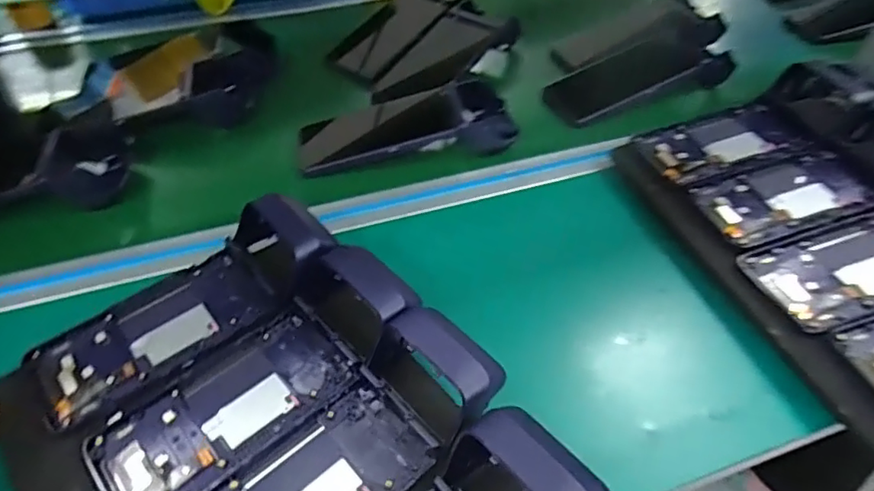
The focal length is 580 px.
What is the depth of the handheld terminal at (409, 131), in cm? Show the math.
Edge pixels: (299, 146), (513, 120)
Real size ≈ 22.9 cm
Size in the image = √((513 − 299)² + (146 − 120)²) = 216 px
Distance = focal length × real size ÷ size in the image = 580 × 22.9 ÷ 216 = 61.5 cm
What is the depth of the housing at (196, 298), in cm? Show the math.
Edge pixels: (46, 403), (318, 221)
Real size ≈ 24.0 cm
Size in the image = √((318 − 46)² + (403 − 221)²) = 327 px
Distance = focal length × real size ÷ size in the image = 580 × 24.0 ÷ 327 = 42.6 cm
